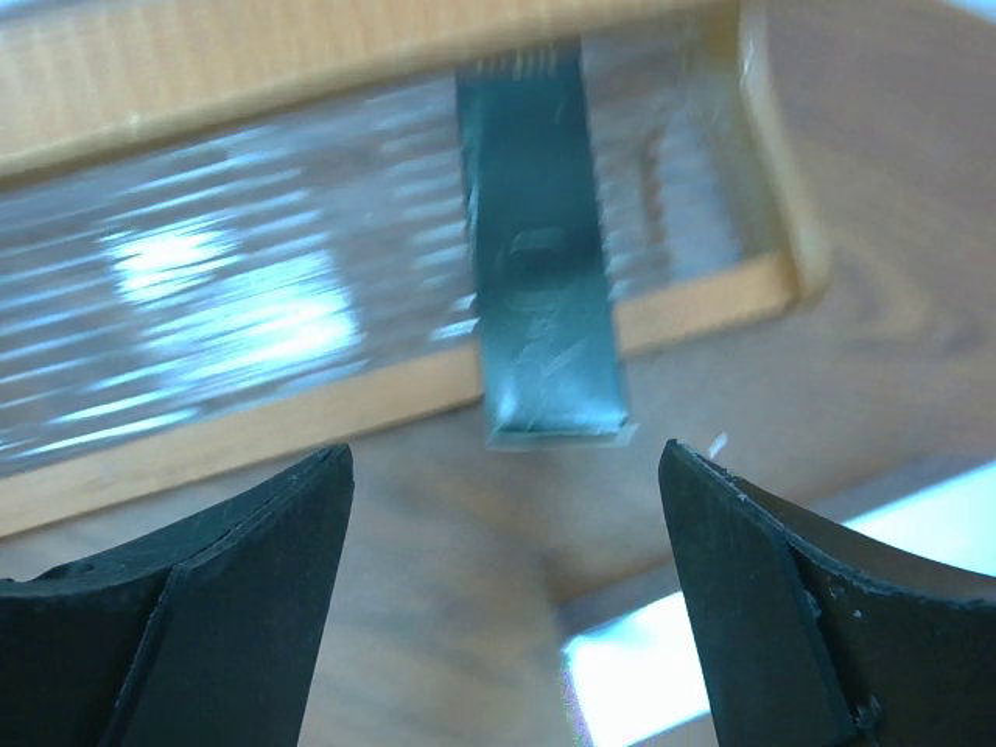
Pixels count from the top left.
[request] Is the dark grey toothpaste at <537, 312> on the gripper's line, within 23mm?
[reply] Yes
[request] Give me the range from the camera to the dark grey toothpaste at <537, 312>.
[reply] 182mm
